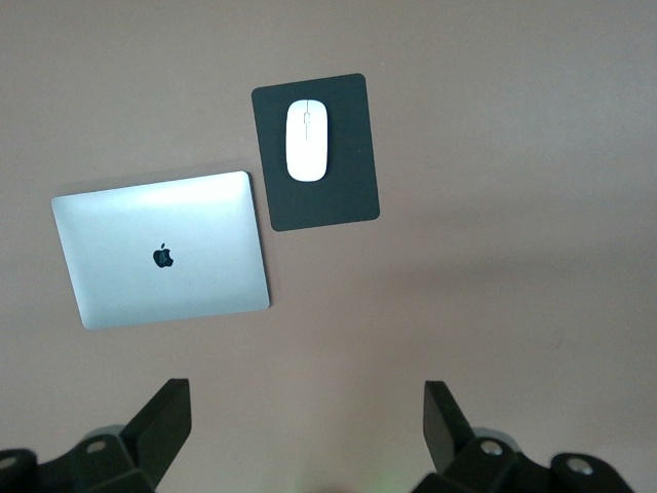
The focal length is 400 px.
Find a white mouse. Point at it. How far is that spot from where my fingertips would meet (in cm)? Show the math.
Where the fingertips would meet: pixel (306, 401), depth ~ 16.4 cm
White mouse: pixel (306, 133), depth ~ 55.3 cm
Ahead = object depth - fingertip depth = 55.3 - 16.4 = 38.9 cm
Right of the fingertips ~ -2.5 cm
Down from the fingertips ~ -22.6 cm
Distance = sqrt(ahead**2 + right**2 + down**2) = sqrt(38.9**2 + (-2.5)**2 + (-22.6)**2) = 45.1 cm
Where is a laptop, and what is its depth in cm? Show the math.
Pixel: (167, 251)
Opposite edges: (68, 265), (258, 239)
Apparent span = sqrt((258 - 68)**2 + (265 - 239)**2) = 192 px
Physical span ~ 30.3 cm
Depth = focal length * physical span / apparent span = 400 * 30.3 / 192 = 63.1 cm
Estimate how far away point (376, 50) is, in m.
0.554
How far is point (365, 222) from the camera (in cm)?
59.9
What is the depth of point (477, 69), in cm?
55.6
